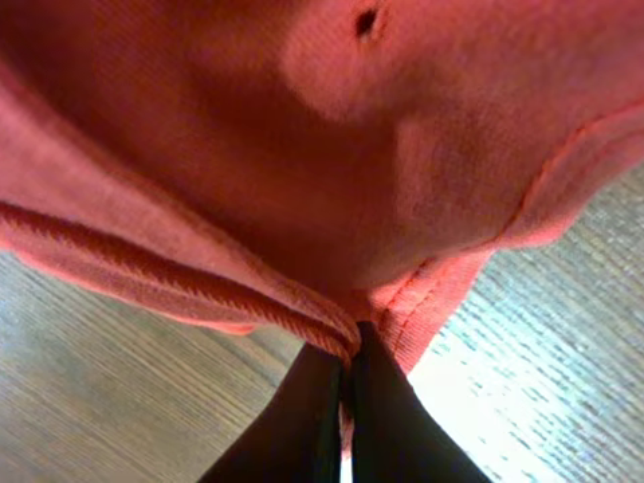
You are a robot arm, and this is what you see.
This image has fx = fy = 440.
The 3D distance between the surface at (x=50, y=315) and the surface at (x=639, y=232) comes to 16 cm.
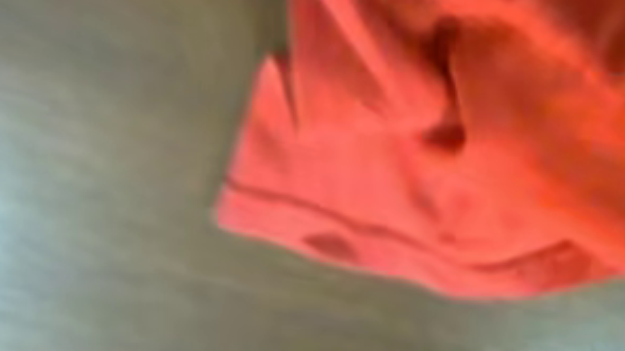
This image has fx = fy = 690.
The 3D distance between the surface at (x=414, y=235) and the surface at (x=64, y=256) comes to 11 cm.
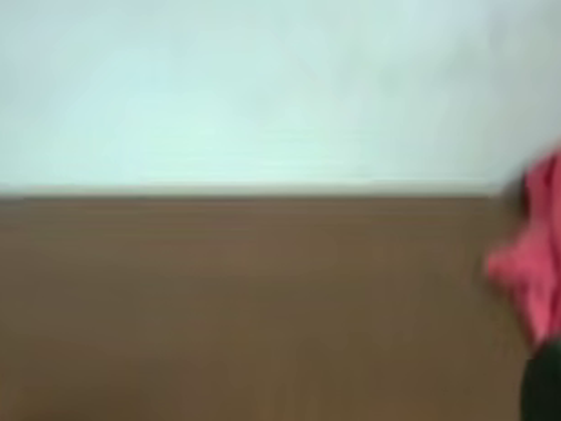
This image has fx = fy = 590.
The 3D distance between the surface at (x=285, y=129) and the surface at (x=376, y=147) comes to 10 cm.
